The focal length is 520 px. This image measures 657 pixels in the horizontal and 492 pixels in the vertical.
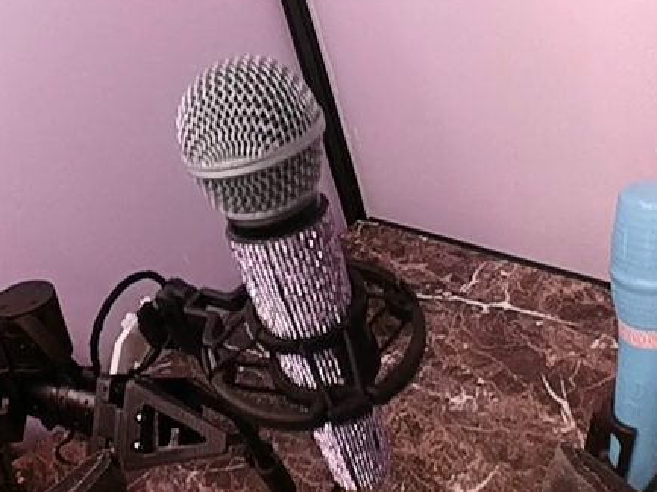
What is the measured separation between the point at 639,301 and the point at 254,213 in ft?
0.540

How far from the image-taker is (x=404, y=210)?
88.3 centimetres

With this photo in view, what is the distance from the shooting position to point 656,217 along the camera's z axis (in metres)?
0.183

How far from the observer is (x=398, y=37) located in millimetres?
687

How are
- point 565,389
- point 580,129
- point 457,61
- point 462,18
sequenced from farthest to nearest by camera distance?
point 457,61, point 462,18, point 580,129, point 565,389

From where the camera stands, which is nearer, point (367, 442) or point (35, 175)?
point (367, 442)

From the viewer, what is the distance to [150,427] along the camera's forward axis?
33.6 centimetres

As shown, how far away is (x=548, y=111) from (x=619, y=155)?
0.102m

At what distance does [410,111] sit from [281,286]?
0.614 metres

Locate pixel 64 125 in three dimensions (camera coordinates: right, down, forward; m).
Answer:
(-0.353, -0.157, 0.619)

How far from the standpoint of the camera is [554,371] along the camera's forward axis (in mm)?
520

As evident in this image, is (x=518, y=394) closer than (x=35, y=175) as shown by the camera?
Yes

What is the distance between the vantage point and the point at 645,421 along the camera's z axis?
21.9cm

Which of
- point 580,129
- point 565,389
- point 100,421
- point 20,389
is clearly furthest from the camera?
point 580,129

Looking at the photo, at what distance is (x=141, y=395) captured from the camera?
0.332 m

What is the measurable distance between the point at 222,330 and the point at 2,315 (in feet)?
0.751

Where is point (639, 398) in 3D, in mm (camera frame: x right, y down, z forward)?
(151, 76, 216)

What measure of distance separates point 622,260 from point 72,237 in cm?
67.0

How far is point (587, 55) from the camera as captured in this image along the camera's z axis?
0.494 metres

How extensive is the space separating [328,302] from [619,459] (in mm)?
184

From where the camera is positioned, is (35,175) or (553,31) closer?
(553,31)

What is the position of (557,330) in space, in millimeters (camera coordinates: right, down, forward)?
(270, 101, 568)

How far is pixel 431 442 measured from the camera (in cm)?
49.4
